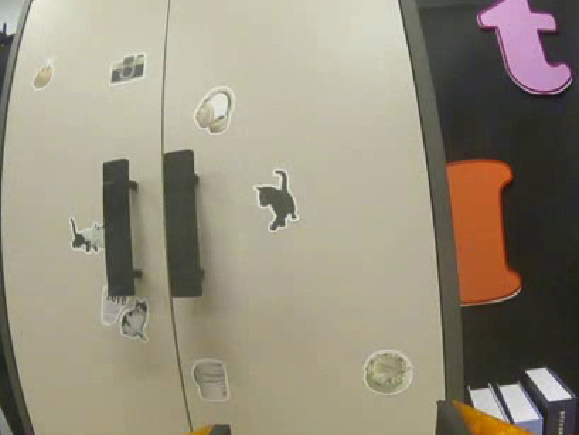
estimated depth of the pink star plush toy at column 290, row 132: pink star plush toy not found
viewer distance to the tall beige cabinet at column 317, row 301: 40 cm
